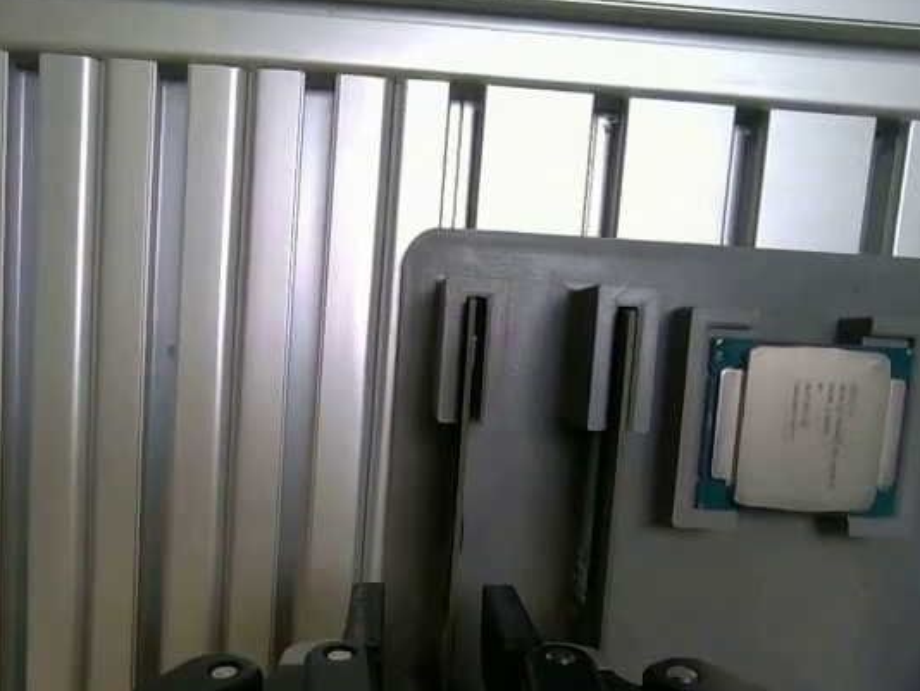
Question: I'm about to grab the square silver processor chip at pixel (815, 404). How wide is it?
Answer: 3.8 centimeters

